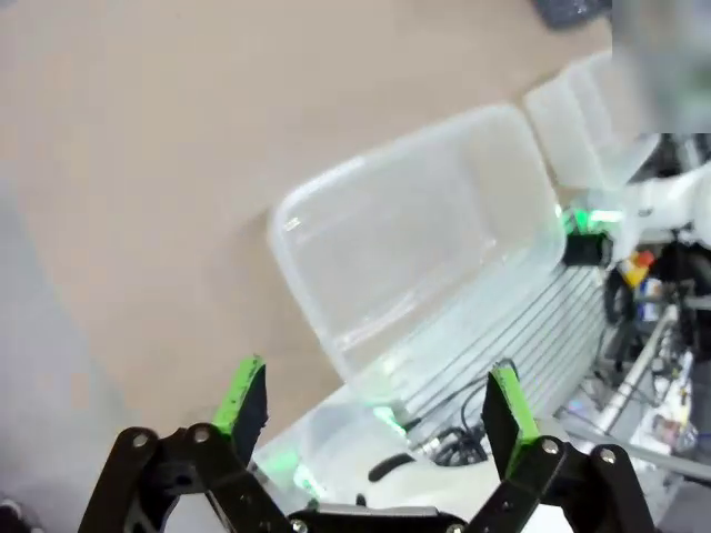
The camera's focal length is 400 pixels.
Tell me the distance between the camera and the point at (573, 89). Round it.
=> approximately 25 inches
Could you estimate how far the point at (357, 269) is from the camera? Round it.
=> approximately 18 inches
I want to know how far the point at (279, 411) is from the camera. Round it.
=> approximately 16 inches
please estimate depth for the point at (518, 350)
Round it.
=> approximately 30 inches
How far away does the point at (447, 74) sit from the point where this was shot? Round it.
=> approximately 20 inches
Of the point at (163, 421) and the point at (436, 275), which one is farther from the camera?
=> the point at (436, 275)
